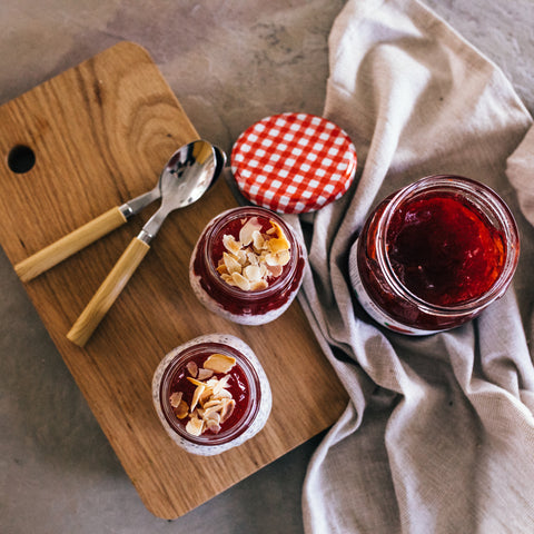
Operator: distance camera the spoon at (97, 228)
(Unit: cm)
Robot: About 50.1 cm.
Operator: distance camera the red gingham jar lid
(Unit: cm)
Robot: About 51.6 cm.
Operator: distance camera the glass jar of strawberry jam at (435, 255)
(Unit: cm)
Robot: About 46.9 cm.
